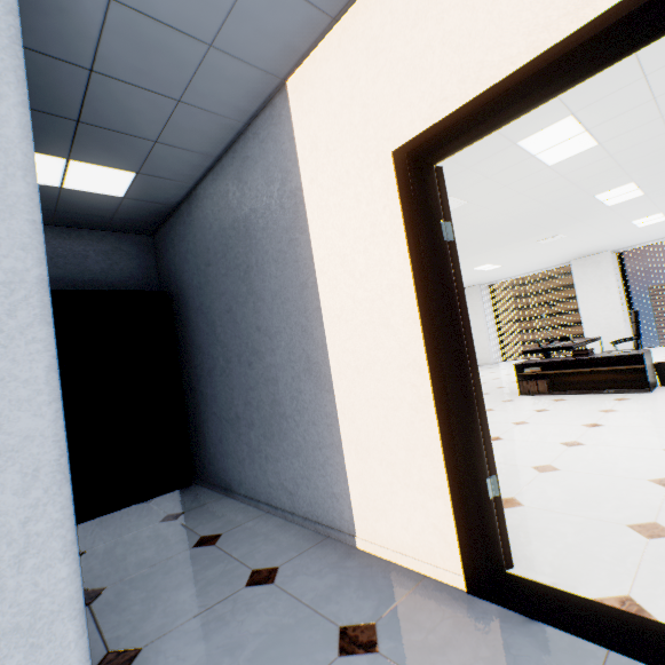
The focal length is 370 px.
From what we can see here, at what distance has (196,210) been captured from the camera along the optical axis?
3573mm

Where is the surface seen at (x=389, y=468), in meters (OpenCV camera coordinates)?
(0.31, 0.75, 2.01)

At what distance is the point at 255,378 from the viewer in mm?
2976

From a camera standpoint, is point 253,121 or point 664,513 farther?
point 253,121

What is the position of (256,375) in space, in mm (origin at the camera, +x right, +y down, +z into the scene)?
(-618, 354, 2959)

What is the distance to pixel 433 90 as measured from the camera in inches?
66.1

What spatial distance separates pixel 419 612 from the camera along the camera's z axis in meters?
1.61

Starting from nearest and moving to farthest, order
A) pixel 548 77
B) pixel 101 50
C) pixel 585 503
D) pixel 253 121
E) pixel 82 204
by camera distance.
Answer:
pixel 548 77, pixel 101 50, pixel 585 503, pixel 253 121, pixel 82 204

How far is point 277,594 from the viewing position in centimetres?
187

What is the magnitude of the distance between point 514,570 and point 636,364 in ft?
16.8

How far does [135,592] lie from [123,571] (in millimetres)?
340

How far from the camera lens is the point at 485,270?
11.0m

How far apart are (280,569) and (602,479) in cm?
235

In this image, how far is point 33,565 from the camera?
88cm

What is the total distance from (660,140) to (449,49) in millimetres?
4214

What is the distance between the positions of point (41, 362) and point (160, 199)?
3226 mm

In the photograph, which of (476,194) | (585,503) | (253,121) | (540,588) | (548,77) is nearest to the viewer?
(548,77)

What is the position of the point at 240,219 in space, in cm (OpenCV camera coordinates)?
(-75, -92, 297)

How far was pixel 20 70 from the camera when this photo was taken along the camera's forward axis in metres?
1.02

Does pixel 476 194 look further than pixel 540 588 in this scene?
Yes

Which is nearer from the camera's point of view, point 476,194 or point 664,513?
point 664,513

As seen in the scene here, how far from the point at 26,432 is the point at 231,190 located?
2.58 metres

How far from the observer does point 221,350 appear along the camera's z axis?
11.1 feet
